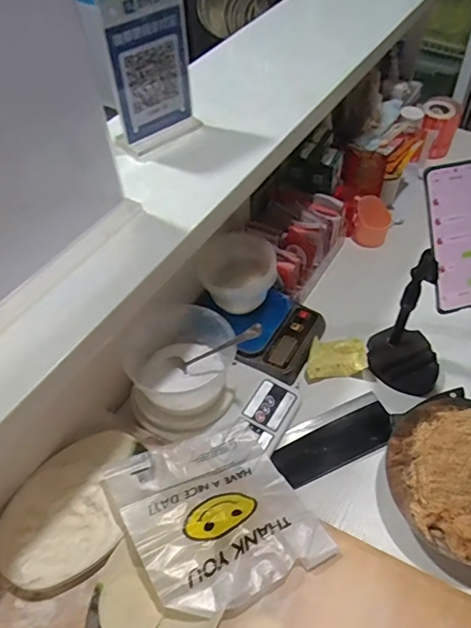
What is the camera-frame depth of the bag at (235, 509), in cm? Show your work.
Opposite edges: (158, 449), (246, 607)
Physical size parallel to the image plane ≈ 21.6 cm
Size in pixels = sqrt((246 - 158)^2 + (607 - 449)^2) = 181 px
Focal length ≈ 500 px
Depth = focal length * physical size / size in pixels = 500 * 21.6 / 181 = 59.7 cm
